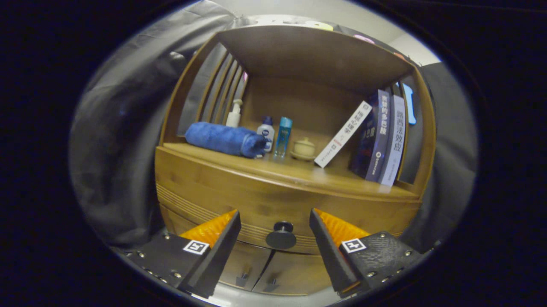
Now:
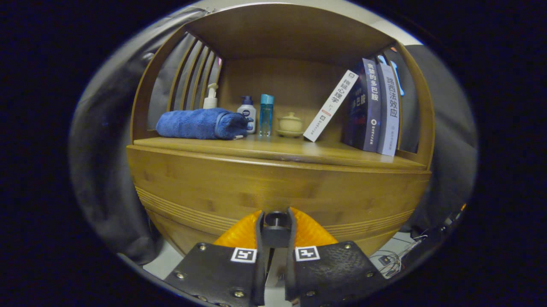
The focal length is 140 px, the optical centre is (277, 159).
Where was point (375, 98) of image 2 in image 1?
[383, 132]
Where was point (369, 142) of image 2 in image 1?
[372, 173]
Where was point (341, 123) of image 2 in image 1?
[351, 150]
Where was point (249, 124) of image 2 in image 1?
[267, 144]
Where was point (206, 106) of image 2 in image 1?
[230, 121]
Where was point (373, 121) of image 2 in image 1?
[378, 153]
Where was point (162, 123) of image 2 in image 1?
[192, 132]
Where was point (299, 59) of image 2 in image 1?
[320, 84]
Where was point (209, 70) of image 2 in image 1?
[236, 84]
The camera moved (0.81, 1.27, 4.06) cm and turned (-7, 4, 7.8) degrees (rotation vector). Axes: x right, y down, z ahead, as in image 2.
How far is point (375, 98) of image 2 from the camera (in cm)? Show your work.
Same point in image 1: (383, 132)
Lens distortion: too large to triangulate
Depth by eye ≈ 21.2 cm
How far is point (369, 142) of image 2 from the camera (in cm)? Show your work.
Same point in image 1: (372, 173)
Lens distortion: too large to triangulate
Depth by eye ≈ 24.3 cm
